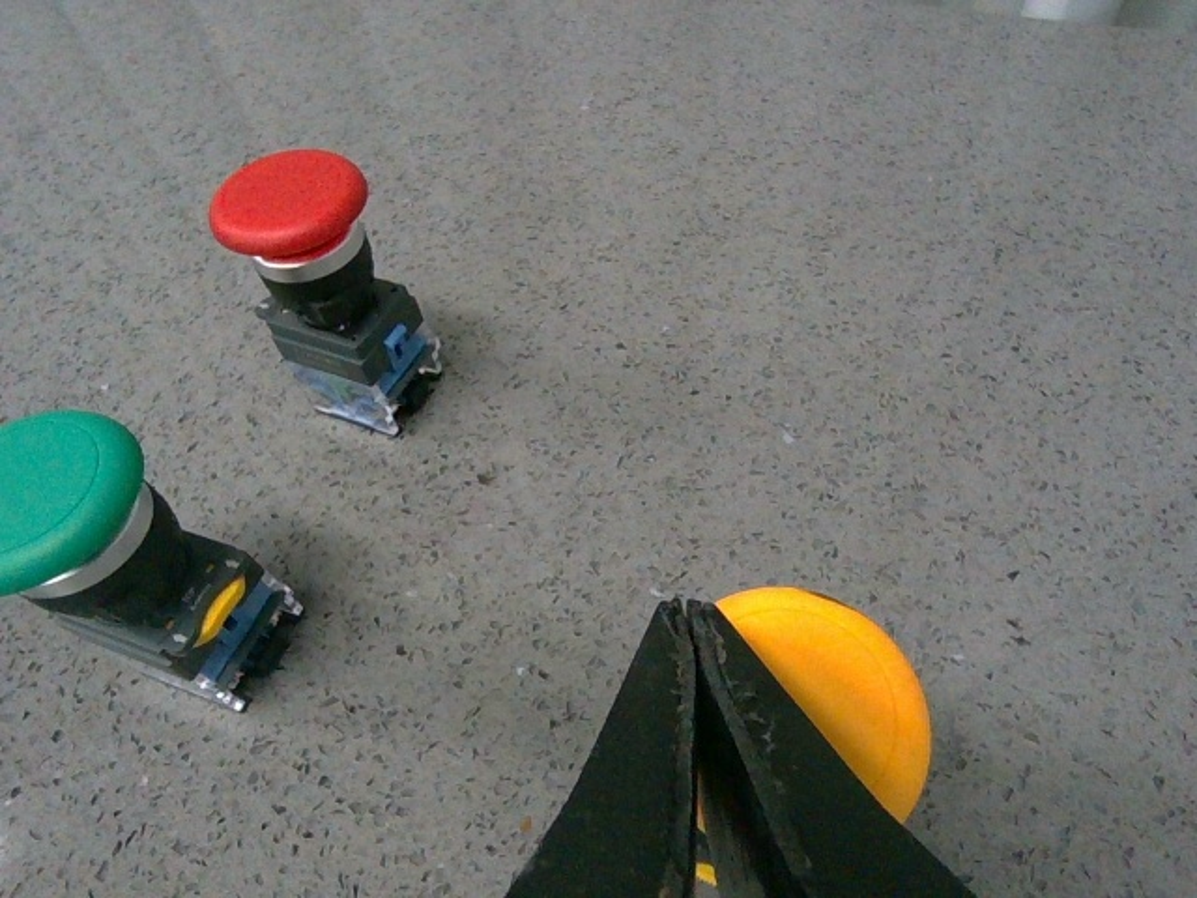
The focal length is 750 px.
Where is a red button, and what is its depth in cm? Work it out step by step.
Pixel: (292, 204)
Opposite edges: (210, 205), (363, 205)
Apparent span = 363 - 210 = 153 px
True span ~ 3.6 cm
Distance = focal length * true span / apparent span = 750 * 3.6 / 153 = 17.6 cm
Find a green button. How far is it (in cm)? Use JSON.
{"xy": [72, 466], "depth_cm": 13.3}
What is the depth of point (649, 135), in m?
0.319
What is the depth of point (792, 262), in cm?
26.7
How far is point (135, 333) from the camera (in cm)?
26.5
